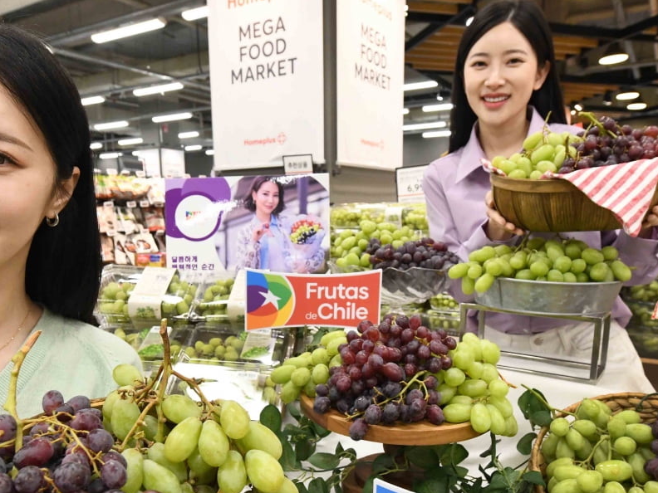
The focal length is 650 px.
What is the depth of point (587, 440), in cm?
90.6
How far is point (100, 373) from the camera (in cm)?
102.1
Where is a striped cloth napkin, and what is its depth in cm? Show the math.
Pixel: (615, 187)
Edge pixels: (483, 165), (652, 192)
Apparent size = sqrt((652 - 483)**2 + (192 - 165)**2) = 171 px
True size ~ 25.6 cm
Distance from the camera = focal length * true size / apparent size = 650 * 25.6 / 171 = 97.3 cm
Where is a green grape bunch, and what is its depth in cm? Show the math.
Pixel: (540, 262)
Edge pixels: (448, 270), (623, 262)
Apparent size = sqrt((623 - 448)**2 + (270 - 262)**2) = 175 px
True size ~ 31.0 cm
Distance from the camera = focal length * true size / apparent size = 650 * 31.0 / 175 = 115.1 cm
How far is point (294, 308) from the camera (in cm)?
125.2
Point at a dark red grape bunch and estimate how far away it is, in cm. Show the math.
Pixel: (387, 374)
Edge pixels: (318, 412), (451, 336)
Apparent size = sqrt((451 - 318)**2 + (412 - 336)**2) = 153 px
True size ~ 21.5 cm
Distance from the camera = focal length * true size / apparent size = 650 * 21.5 / 153 = 91.3 cm
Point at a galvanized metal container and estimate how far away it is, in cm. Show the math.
Pixel: (551, 296)
Edge pixels: (476, 295), (616, 297)
Apparent size = sqrt((616 - 476)**2 + (297 - 295)**2) = 140 px
True size ~ 24.5 cm
Distance from the camera = focal length * true size / apparent size = 650 * 24.5 / 140 = 113.8 cm
